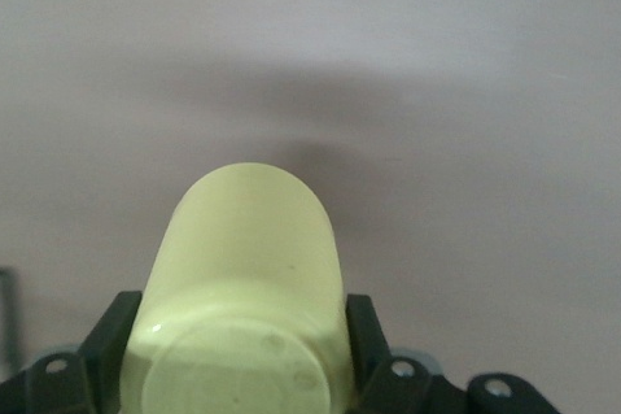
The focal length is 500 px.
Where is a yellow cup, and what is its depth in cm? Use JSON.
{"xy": [239, 352], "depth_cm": 12.2}
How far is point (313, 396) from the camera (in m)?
0.123
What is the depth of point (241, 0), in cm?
33.2
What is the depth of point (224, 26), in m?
0.336
